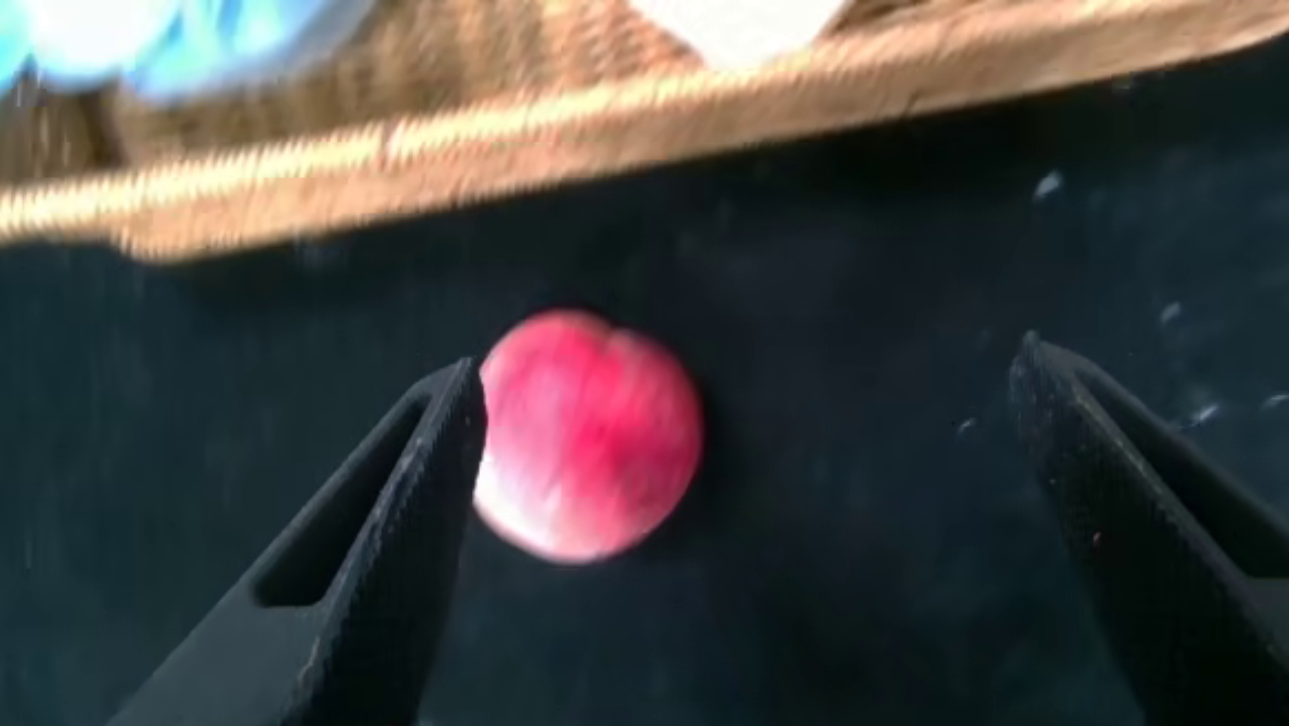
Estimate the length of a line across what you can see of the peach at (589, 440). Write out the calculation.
Real size ~ 6.7 cm
Edge pixels: (585, 563), (594, 317)
Size in pixels = sqrt((594 - 585)**2 + (563 - 317)**2) = 246 px
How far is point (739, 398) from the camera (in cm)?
24.1
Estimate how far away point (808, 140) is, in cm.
23.0
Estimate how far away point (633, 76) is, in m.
0.224
